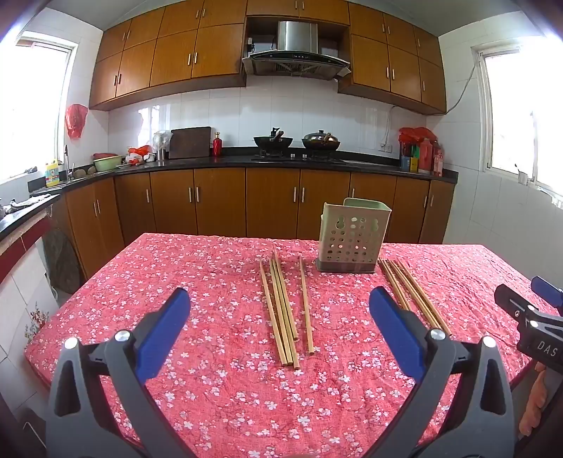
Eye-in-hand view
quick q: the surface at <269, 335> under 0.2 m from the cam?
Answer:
No.
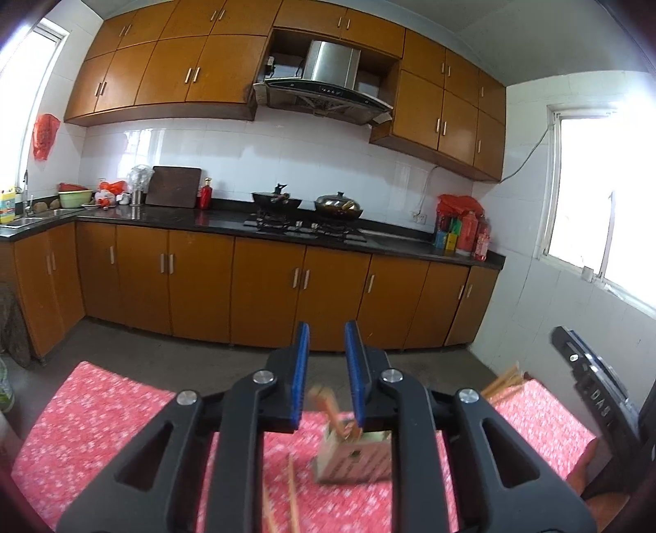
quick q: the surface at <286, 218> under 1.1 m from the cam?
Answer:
No.
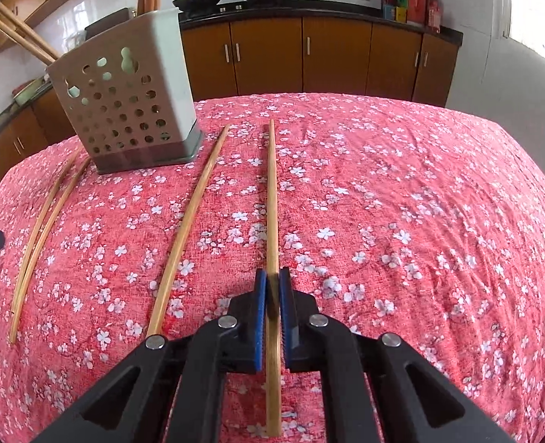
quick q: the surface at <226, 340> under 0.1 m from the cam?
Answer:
Yes.
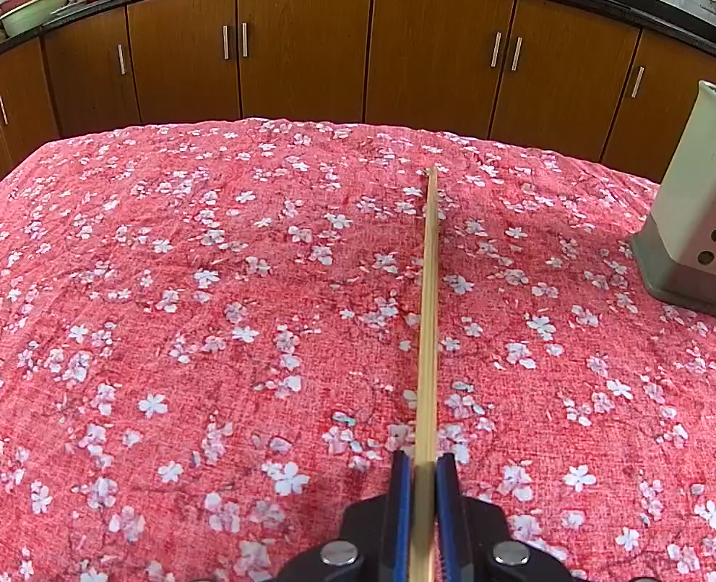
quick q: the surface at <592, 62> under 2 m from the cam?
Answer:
Yes.
